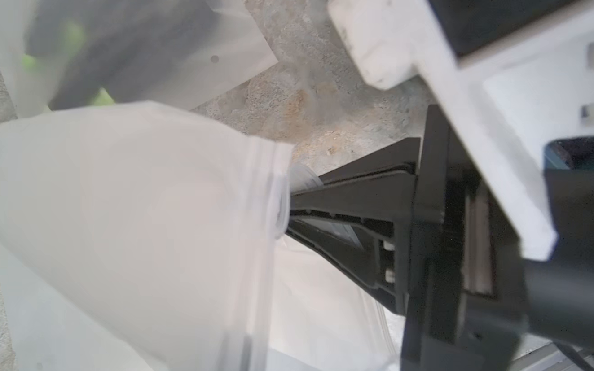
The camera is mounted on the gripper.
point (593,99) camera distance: 8 cm.
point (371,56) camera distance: 8 cm.
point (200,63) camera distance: 29 cm.
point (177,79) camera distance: 28 cm.
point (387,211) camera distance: 12 cm.
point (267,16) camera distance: 31 cm.
